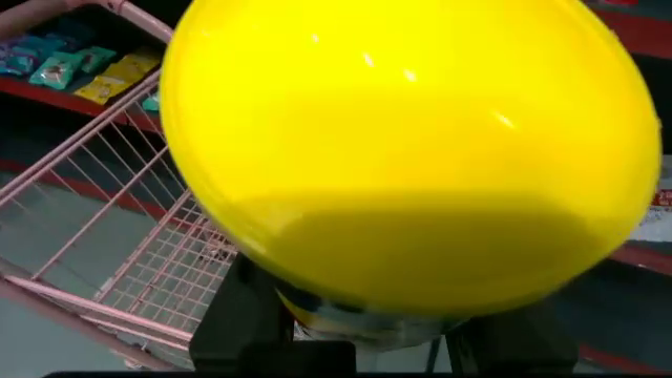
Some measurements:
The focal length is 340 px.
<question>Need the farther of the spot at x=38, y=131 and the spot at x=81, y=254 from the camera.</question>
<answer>spot at x=38, y=131</answer>
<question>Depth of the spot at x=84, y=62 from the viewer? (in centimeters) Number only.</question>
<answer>99.7</answer>
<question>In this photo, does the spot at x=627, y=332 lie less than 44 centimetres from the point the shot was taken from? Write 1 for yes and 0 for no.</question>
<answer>0</answer>
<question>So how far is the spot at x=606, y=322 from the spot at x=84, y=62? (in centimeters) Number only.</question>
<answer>173.4</answer>
